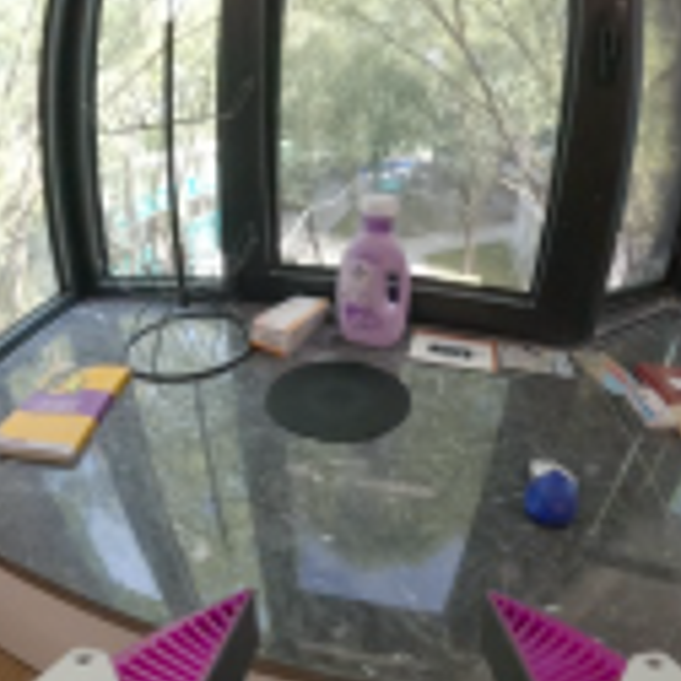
For my depth test, please say which of the mouse located at <553, 494> and the flat white sheet located at <456, 354> is the farther object.
=> the flat white sheet
For my depth test, please say which of the dark stone table located at <305, 526> and the pink bottle located at <375, 283> is the farther object.
=> the pink bottle
For my depth test, please say which of the yellow sponge located at <45, 435> and the spot at <316, 521> is the farther object.
=> the yellow sponge located at <45, 435>
For my depth test, please say which of the spot at <402, 537> and the spot at <272, 240> is the farther object.
=> the spot at <272, 240>
For my depth test, please say which of the spot at <613, 424> and the spot at <618, 602> is the farther object.
=> the spot at <613, 424>
camera to the spot at <370, 370> distance pls
Measure in cm.
=> 79.6 cm
Is the spot at <337, 299> less than 63 cm from the camera? Write 1 for yes and 0 for no.
=> 0
Checking: how far is the flat white sheet located at <456, 354> from the mouse located at <553, 494>? Measure in cm.
=> 40.1 cm
